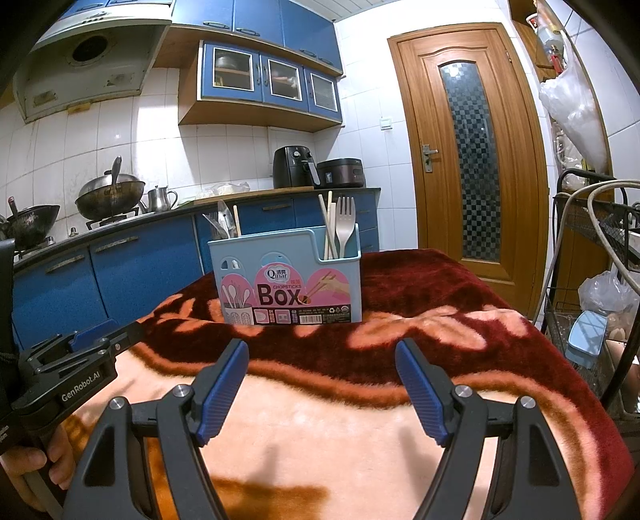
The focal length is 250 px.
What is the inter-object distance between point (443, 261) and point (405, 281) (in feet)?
0.377

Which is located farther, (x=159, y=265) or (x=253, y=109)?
(x=253, y=109)

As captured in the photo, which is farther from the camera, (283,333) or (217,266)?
(217,266)

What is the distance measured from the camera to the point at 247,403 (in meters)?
0.168

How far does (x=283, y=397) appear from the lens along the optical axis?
173 mm

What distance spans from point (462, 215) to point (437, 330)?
4.406 ft

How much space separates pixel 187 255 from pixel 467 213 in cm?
145.1

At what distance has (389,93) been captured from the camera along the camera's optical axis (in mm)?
1255

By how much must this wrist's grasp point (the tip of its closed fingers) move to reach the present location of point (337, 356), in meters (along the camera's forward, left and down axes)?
(0.090, -0.014, 0.036)

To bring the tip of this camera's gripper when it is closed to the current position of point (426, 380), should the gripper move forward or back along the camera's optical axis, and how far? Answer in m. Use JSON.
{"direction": "back", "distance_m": 0.049}

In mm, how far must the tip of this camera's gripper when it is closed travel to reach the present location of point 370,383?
76

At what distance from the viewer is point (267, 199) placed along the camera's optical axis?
949 millimetres

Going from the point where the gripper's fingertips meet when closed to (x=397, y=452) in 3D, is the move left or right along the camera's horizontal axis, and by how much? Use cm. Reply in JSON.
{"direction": "right", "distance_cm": 4.4}

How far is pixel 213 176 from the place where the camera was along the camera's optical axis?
1223mm

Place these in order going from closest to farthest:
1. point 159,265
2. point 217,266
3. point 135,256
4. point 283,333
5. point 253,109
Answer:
1. point 283,333
2. point 217,266
3. point 135,256
4. point 159,265
5. point 253,109

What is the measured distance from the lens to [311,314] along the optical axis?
0.941ft

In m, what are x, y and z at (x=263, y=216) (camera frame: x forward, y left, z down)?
(0.951, 0.231, -0.248)

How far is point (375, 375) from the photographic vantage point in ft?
0.608

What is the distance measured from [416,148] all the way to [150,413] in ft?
5.411

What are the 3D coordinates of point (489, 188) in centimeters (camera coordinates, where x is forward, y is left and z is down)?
(110.7, -97.4, -51.8)

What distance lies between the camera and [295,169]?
4.179ft

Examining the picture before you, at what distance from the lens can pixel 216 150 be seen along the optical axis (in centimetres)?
120.2

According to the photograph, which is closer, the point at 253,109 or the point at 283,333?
the point at 283,333

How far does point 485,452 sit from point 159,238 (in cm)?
85.5

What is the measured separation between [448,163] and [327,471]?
5.119ft

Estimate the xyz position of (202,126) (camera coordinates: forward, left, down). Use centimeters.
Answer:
(109.7, 68.0, -87.2)

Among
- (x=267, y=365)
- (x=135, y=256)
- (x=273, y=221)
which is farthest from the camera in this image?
(x=273, y=221)
